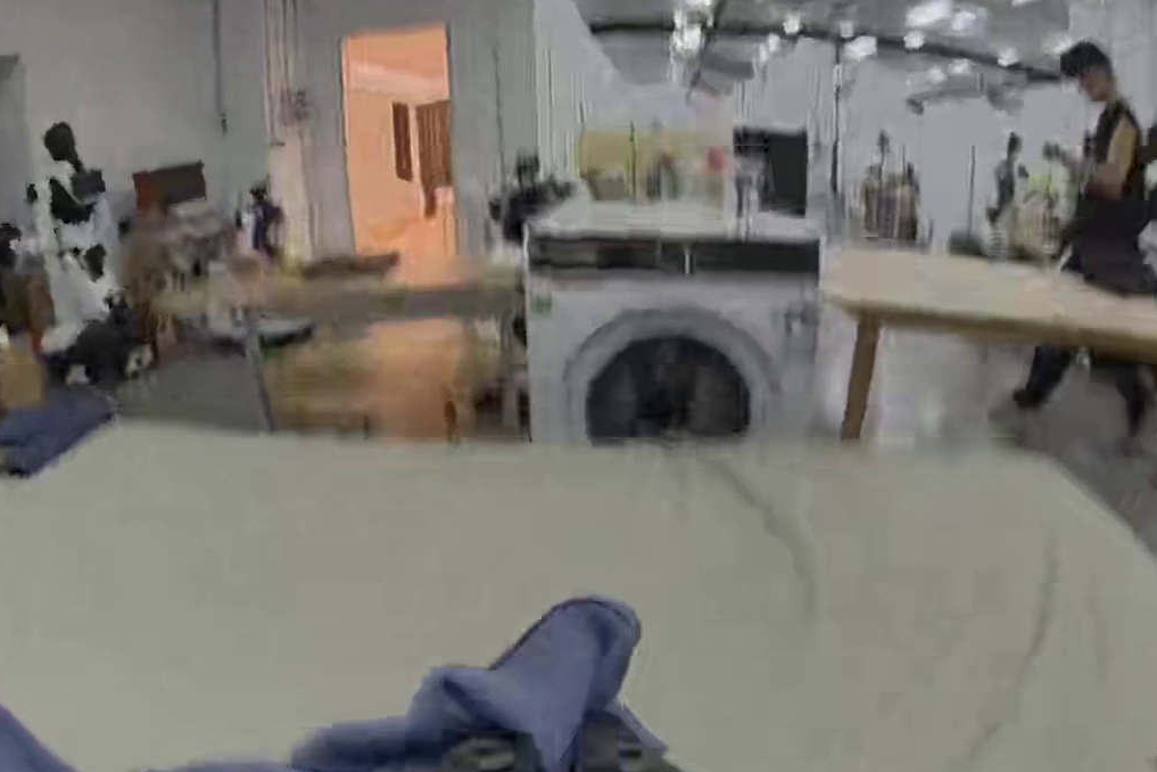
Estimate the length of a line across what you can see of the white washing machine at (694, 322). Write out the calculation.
Real span ≈ 57.2 cm
Edges: (528, 319), (817, 325)
Apparent span = √((817 - 528)² + (325 - 319)²) = 289 px
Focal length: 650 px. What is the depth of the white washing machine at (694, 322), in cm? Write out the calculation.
Distance from the camera = focal length · real span / apparent span = 650 · 57.2 / 289 = 128.7 cm
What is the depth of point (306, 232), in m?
5.933
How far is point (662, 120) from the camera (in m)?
6.707
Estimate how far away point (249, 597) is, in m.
0.620
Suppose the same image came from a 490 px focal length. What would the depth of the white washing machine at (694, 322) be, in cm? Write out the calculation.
Distance from the camera = focal length · real span / apparent span = 490 · 57.2 / 289 = 97.0 cm
